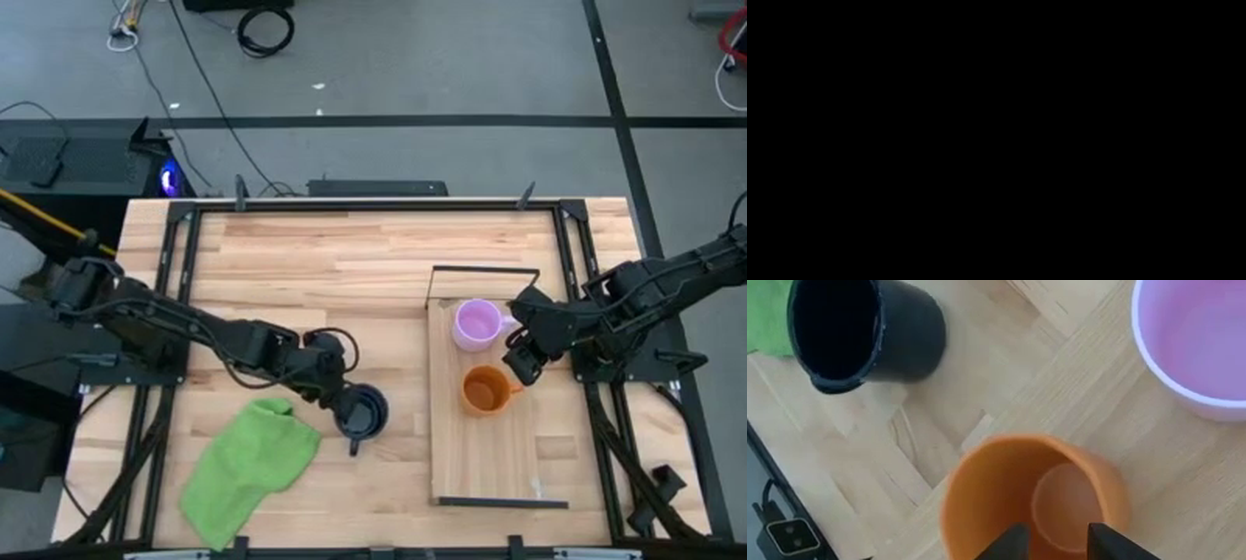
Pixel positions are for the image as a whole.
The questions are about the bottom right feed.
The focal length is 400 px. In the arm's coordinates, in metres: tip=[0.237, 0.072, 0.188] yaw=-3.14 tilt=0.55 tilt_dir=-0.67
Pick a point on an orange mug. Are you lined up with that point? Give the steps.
Orange mug: at (1035, 510)
Where the gripper would land: (1151, 495)
Offset right in the image ≈ -0.075 m
Offset up in the image ≈ -0.013 m
Image right, in the arm's axes = (cos(yaw), sin(yaw)) = (cos(-3.14), sin(-3.14)) = (-1.000, -0.002)
Image up, in the arm's axes = (-sin(yaw), cos(yaw)) = (0.002, -1.000)
Move = offset right × image right + offset up × image up = -0.075 × (-1.000, -0.002) + (-0.013) × (0.002, -1.000) = (0.075, 0.013) m
Goal = tip + move = (0.237, 0.072) + (0.075, 0.013) = (0.312, 0.085) m
Length of the move = √(0.075² + 0.013²) = 0.076 m
Lined up (within 0.02 m)? 0.076 ≥ 0.02, so no
